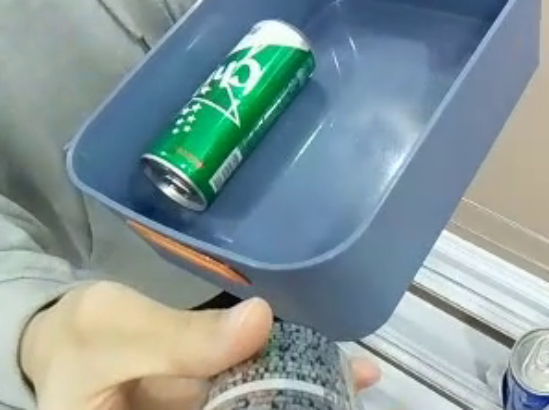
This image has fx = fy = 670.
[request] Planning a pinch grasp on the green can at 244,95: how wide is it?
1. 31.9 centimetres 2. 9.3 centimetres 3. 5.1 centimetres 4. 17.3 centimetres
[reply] 3
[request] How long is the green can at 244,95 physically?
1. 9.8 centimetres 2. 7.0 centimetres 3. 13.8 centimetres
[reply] 3
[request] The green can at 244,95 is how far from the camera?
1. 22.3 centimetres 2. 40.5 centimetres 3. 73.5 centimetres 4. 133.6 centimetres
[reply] 2
